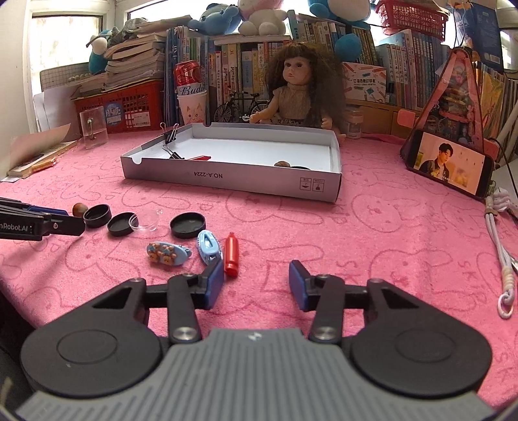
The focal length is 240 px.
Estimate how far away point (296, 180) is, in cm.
26.0
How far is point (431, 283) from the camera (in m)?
0.15
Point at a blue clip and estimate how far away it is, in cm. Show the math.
Pixel: (209, 248)
Endpoints: (198, 250), (218, 242)
Size in the image = sqrt((218 - 198)**2 + (250 - 242)**2) = 22 px
Physical size ~ 1.8 cm
Distance from the camera = focal length * physical size / size in the image = 240 * 1.8 / 22 = 19.6 cm
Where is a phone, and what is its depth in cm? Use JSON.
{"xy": [450, 164], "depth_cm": 30.9}
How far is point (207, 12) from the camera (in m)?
0.55
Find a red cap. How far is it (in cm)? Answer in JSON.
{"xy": [231, 254], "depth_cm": 17.9}
